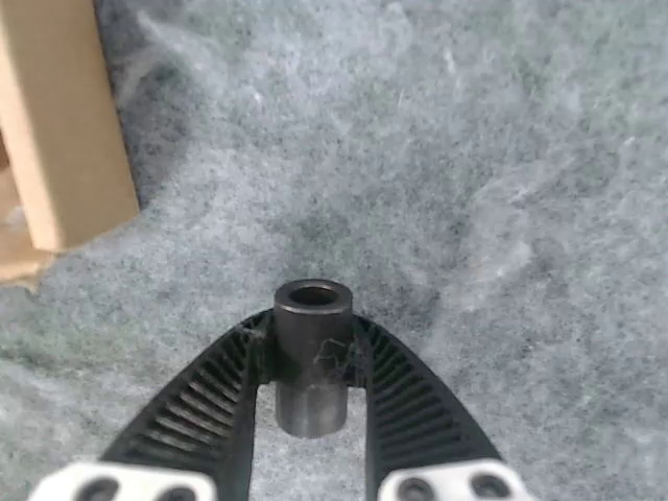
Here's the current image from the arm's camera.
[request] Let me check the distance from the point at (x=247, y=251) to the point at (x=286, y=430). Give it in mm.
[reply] 48mm
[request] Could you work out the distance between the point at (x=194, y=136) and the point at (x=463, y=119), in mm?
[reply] 70mm
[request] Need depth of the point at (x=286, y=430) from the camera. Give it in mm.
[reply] 118mm
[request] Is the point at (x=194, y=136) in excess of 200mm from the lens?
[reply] nope
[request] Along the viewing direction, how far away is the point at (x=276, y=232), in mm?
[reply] 128mm
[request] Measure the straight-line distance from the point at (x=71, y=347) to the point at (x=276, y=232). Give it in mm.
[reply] 69mm
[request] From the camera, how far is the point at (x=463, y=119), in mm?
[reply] 120mm
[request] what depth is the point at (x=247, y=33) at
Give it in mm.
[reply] 118mm
